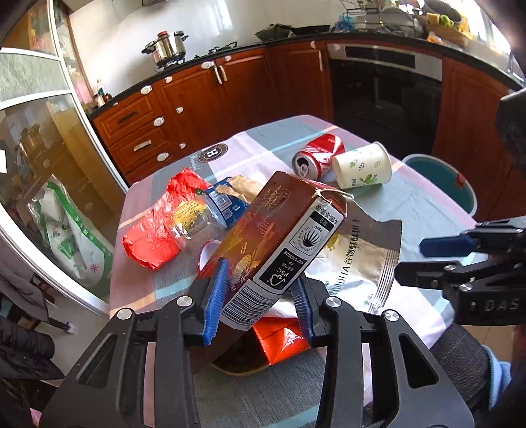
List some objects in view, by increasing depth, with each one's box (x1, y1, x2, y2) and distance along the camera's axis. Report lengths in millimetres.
1. red plastic wrapper: [252, 317, 310, 365]; 118 mm
2. clear plastic bottle: [164, 194, 226, 251]; 250 mm
3. red plastic wrapper: [123, 168, 211, 270]; 250 mm
4. white paper cup: [332, 142, 392, 189]; 254 mm
5. blue snack wrapper: [204, 177, 248, 229]; 257 mm
6. red soda can: [292, 134, 345, 181]; 292 mm

